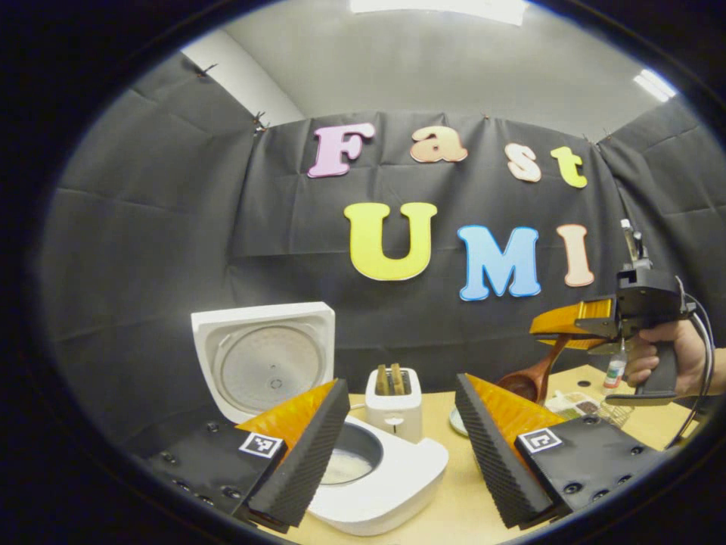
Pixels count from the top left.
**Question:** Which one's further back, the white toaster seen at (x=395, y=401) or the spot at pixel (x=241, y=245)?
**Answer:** The spot at pixel (x=241, y=245).

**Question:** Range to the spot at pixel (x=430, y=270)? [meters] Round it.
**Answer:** 0.88 meters.

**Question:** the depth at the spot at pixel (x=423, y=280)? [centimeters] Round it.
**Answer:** 88 centimeters.

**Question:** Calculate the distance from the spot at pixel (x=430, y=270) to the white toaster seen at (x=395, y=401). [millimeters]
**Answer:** 557 millimeters.

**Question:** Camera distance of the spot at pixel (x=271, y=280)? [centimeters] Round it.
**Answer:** 93 centimeters.

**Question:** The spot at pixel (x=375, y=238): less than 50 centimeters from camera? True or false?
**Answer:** False.

